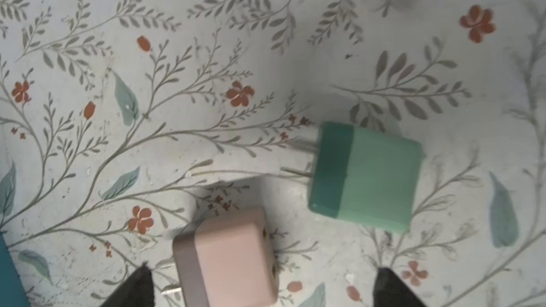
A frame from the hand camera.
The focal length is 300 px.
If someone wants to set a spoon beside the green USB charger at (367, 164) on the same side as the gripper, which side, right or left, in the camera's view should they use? Left.
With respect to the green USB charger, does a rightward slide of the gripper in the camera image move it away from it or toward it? Toward it.
